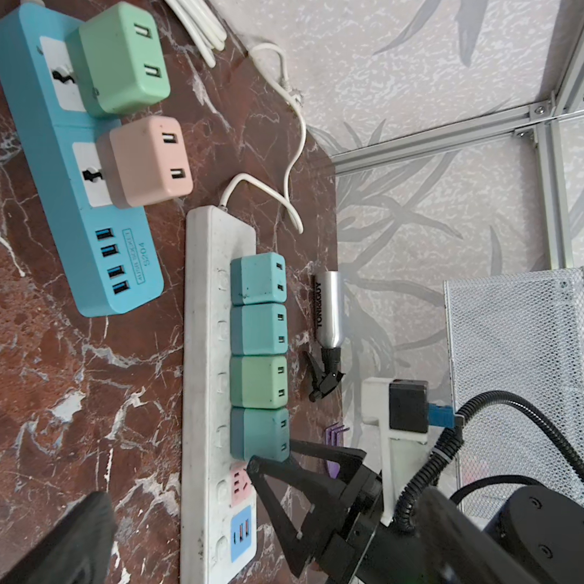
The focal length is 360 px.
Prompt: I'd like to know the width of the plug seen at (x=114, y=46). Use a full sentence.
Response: From the image, the width of the plug seen at (x=114, y=46) is estimated at 5.1cm.

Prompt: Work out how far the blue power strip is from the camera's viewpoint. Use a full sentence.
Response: The distance between the lens and the blue power strip is 21.9cm.

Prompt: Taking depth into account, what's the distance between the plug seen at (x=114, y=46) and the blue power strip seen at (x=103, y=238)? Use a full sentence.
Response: Between the plug seen at (x=114, y=46) and the blue power strip seen at (x=103, y=238), the distance is 9.5cm.

